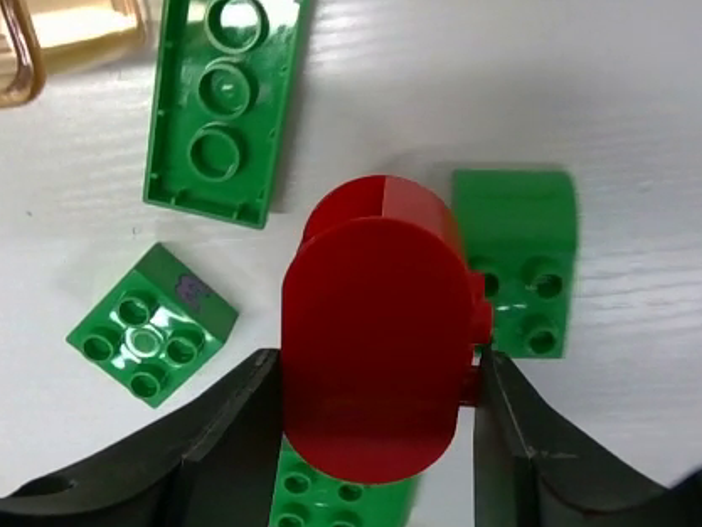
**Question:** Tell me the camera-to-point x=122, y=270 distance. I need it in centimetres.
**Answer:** 19.4

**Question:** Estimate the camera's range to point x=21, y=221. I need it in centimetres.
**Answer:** 19.1

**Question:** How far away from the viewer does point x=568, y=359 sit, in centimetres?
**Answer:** 19.6

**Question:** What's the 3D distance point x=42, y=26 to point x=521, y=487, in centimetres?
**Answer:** 16.0

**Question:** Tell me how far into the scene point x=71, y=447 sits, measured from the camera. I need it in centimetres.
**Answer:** 22.0

